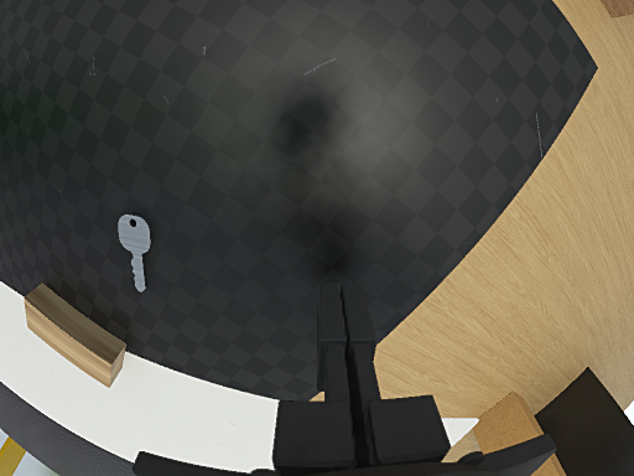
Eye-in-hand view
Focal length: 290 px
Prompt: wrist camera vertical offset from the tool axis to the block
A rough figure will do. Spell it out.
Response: Thirty-two millimetres down.

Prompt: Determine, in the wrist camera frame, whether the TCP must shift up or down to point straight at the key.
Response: Up.

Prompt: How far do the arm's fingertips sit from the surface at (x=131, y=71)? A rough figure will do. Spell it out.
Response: One hundred thirty-three millimetres.

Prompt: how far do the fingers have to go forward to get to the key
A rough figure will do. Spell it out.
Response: Fifteen millimetres.

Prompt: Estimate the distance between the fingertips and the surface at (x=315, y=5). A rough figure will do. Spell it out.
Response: One hundred eighteen millimetres.

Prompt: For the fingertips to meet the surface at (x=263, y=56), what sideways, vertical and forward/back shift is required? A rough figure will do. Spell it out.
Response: Twenty-nine millimetres to the left; ninety-six millimetres up; eighteen millimetres forward.

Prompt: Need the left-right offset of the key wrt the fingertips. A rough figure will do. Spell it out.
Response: Ninety-two millimetres to the left.

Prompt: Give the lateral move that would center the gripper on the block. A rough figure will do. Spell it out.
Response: One hundred fifty-one millimetres to the left.

